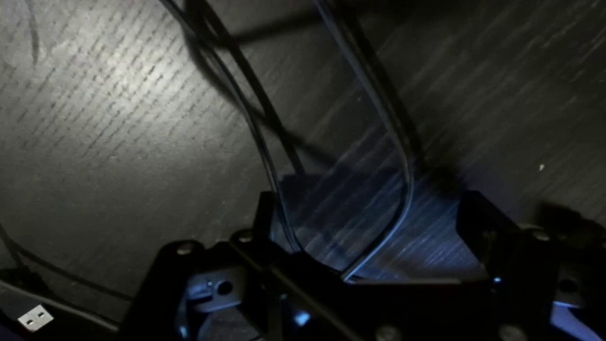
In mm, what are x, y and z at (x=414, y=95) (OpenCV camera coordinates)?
(47, -32, 149)

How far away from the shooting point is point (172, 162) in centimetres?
16.4

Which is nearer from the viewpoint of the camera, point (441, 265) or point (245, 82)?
point (245, 82)

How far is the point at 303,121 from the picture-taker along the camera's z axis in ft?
0.506

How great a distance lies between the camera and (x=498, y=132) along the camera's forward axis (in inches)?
6.00

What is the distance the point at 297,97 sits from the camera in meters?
0.151

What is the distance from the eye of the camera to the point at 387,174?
161 mm

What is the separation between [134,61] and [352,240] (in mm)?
129

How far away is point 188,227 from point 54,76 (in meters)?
0.089

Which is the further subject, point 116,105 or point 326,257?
point 326,257

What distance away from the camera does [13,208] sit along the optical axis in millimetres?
175

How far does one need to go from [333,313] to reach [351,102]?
0.098 meters

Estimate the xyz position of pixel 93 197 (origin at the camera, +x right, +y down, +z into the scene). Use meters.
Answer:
(-0.104, 0.013, 0.172)

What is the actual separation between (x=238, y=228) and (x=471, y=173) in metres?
0.114

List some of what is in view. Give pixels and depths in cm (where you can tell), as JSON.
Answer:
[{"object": "USB plug", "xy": [35, 318], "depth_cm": 18.7}, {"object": "black cable", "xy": [402, 156]}]

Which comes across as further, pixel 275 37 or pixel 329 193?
pixel 329 193

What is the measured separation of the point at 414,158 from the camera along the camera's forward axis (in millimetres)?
158

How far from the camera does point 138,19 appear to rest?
143mm
